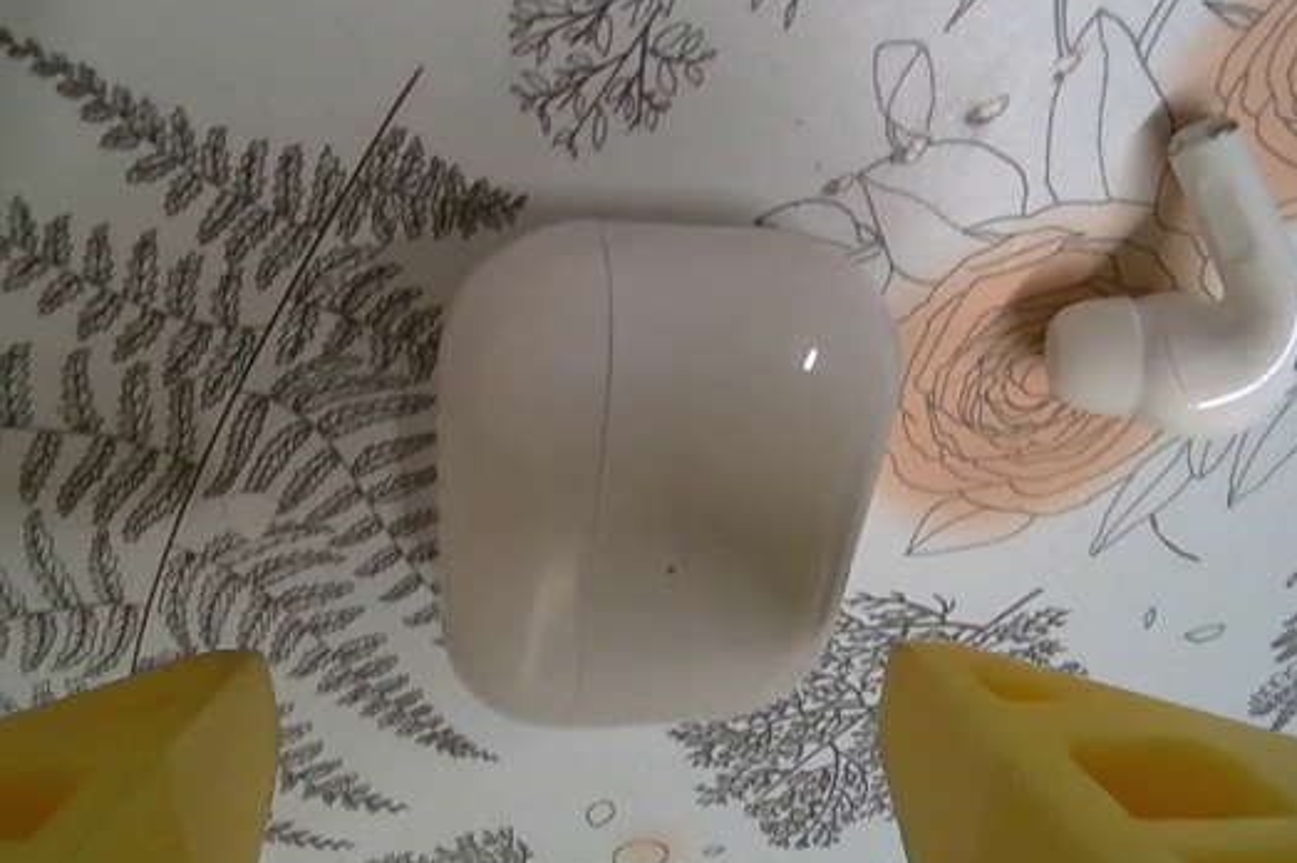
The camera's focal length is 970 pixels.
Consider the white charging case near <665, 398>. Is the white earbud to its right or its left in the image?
Right.
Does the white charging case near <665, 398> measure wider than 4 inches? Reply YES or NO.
NO.
